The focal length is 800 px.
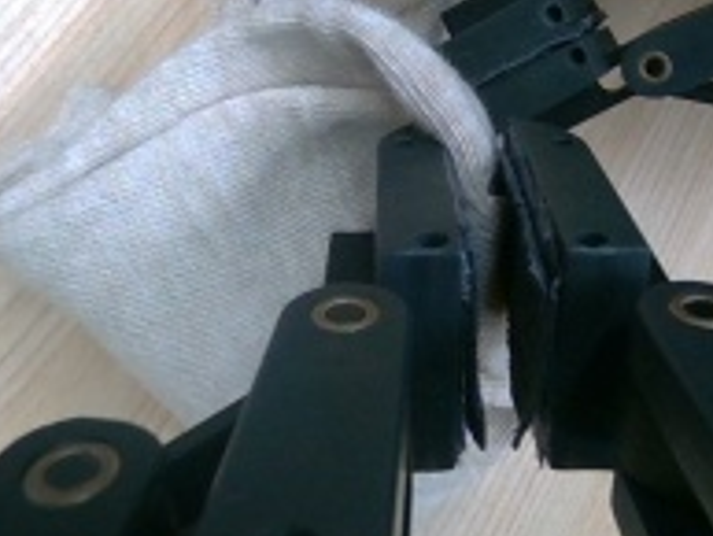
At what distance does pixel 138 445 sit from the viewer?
6.5 cm

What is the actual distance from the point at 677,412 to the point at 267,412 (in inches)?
1.30

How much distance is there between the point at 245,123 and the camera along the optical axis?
110 millimetres

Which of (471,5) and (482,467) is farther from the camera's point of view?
(482,467)

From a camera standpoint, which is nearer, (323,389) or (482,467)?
(323,389)

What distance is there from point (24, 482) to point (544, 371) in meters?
0.048

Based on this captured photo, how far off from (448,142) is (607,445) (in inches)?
1.63

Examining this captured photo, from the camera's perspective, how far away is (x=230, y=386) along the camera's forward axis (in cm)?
13.3

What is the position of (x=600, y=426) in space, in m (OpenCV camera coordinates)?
(0.026, 0.017, 0.084)

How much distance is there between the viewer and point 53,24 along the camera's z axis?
0.138 metres

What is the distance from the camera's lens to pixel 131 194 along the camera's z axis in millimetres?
115

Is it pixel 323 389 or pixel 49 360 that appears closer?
pixel 323 389

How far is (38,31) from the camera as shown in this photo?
0.449 ft

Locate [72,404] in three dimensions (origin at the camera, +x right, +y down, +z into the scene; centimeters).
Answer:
(-4.8, 2.3, 14.2)

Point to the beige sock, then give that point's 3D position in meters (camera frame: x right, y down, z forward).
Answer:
(190, 205), at (-0.023, -0.009, 0.115)

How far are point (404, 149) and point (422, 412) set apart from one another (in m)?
0.034

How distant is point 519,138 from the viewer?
0.100 metres

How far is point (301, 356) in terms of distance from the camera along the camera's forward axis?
70 millimetres
